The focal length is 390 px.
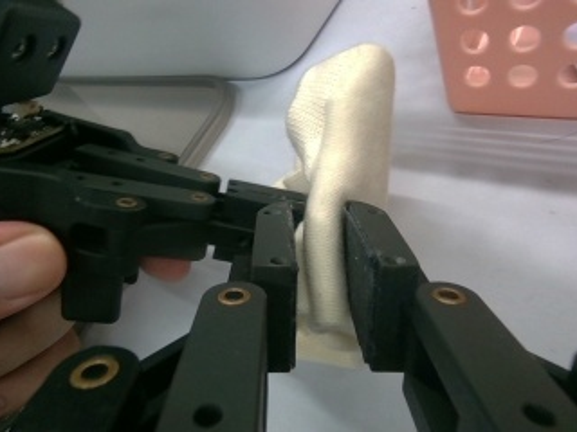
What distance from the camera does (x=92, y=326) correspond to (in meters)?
0.188

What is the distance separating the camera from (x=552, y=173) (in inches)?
5.37

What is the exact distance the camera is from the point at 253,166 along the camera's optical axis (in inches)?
8.01

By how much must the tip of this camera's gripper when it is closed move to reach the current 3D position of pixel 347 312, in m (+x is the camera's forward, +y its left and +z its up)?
(-0.023, -0.005, -0.016)

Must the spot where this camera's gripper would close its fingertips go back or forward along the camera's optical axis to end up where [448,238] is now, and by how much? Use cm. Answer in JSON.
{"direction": "forward", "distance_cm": 2.7}

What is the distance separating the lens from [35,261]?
95mm

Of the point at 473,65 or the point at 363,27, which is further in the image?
the point at 363,27

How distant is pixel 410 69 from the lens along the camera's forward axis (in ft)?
0.644

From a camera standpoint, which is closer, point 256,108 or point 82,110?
point 256,108

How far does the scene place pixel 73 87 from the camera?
14.19 inches

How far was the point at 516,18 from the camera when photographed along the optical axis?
0.121 meters

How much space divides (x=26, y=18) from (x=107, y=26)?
0.170 meters

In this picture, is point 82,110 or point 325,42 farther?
point 82,110

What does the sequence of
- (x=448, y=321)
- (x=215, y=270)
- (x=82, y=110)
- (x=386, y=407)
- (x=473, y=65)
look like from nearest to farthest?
(x=448, y=321), (x=386, y=407), (x=473, y=65), (x=215, y=270), (x=82, y=110)

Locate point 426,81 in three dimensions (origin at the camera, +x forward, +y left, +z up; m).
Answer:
(0.187, -0.066, 0.064)

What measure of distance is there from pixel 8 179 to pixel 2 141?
2.1 cm

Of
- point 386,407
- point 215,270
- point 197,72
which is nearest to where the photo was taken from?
point 386,407

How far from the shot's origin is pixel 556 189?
0.133 metres

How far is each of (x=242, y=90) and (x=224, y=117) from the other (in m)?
0.027

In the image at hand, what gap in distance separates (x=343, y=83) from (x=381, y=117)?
1.3 cm

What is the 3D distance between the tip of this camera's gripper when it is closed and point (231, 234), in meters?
0.029

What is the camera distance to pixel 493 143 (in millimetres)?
153

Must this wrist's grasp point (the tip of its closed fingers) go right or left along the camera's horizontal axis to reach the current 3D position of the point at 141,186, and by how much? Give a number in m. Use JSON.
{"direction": "left", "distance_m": 0.053}

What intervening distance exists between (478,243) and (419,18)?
14.5 cm

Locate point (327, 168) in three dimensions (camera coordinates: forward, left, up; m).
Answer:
(0.095, -0.009, 0.012)

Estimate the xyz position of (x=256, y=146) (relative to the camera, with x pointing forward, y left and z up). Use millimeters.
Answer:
(212, 17, 38)

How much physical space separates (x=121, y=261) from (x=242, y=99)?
0.161 metres
